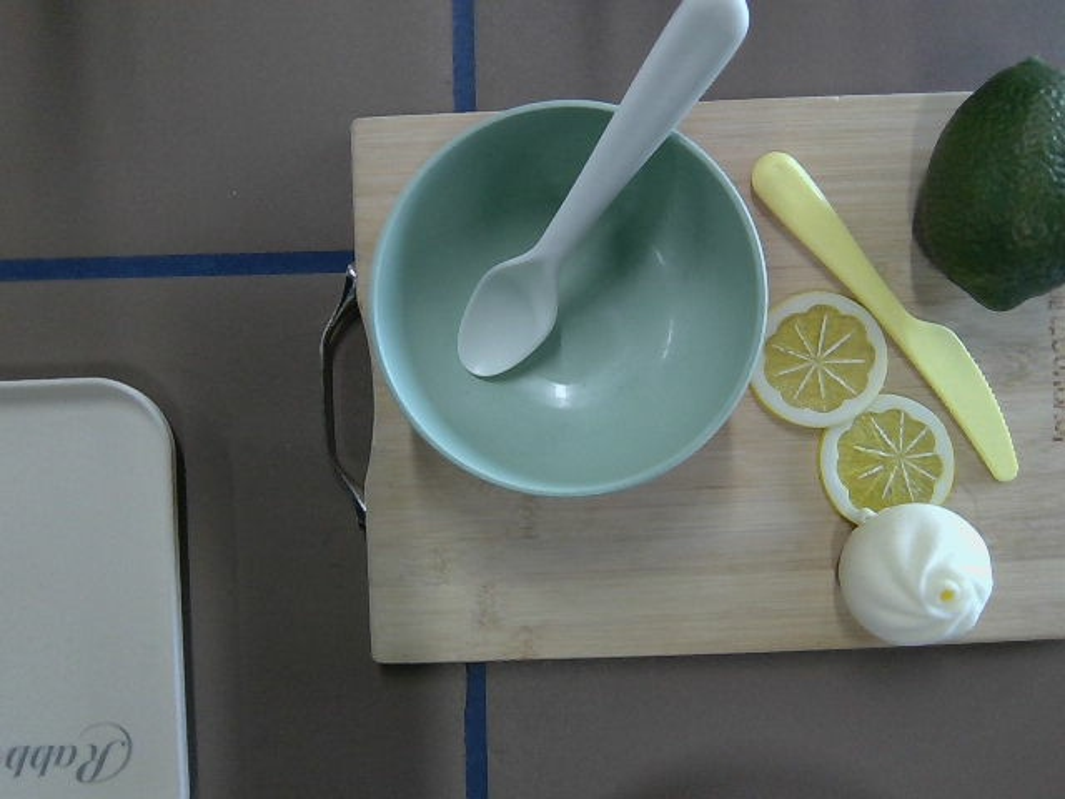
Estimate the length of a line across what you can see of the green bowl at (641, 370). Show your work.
True size ≈ 13.6 cm
Edges: (568, 102), (568, 495)
Size in the image = 495 − 102 = 393 px
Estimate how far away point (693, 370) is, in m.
0.290
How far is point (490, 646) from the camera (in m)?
0.340
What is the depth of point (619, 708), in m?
0.349
